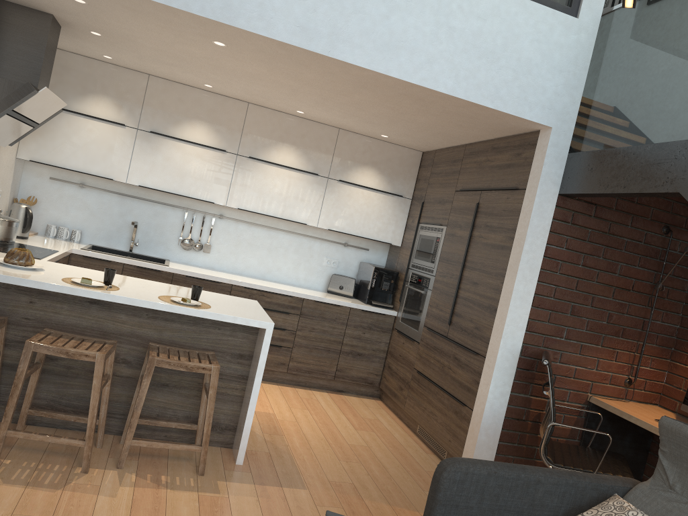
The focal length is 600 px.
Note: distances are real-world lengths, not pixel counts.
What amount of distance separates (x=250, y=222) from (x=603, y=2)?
11.2 ft

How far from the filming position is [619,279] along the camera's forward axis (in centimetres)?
404

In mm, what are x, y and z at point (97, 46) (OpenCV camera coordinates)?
(-1842, -1582, 4446)

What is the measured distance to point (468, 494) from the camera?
2.38 metres

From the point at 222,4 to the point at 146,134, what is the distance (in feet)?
7.20

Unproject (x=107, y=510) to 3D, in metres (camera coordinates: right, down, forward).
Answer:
(-1.06, 1.13, 2.66)

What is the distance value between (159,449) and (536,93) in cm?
313

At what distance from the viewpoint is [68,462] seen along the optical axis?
302 centimetres

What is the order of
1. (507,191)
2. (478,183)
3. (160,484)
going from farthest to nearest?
(478,183) > (507,191) > (160,484)

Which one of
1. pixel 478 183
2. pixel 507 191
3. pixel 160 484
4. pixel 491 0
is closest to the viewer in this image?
pixel 160 484

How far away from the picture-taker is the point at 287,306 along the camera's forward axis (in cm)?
530

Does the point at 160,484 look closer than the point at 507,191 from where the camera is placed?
Yes

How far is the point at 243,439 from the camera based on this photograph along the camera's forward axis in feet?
11.3

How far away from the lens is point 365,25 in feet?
11.2

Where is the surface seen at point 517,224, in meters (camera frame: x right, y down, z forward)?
(1.15, -0.22, 3.95)

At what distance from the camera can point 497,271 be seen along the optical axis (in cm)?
406

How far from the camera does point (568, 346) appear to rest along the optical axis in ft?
13.1

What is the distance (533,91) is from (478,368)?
1.84 metres

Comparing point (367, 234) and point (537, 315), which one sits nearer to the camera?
point (537, 315)

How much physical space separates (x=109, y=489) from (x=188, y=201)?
318 cm

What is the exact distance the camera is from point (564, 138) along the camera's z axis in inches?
150

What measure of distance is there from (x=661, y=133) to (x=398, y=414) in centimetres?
311

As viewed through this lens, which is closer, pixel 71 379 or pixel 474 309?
pixel 71 379
